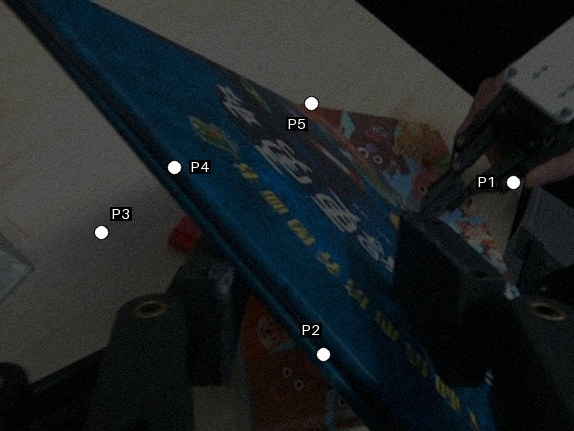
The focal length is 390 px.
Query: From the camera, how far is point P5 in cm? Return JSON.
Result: {"value_cm": 41.7}
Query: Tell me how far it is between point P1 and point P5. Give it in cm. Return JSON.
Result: {"value_cm": 21.1}
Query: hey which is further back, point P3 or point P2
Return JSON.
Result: {"value": "point P3"}
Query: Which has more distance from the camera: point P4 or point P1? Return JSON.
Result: {"value": "point P1"}
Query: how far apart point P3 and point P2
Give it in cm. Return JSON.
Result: {"value_cm": 23.3}
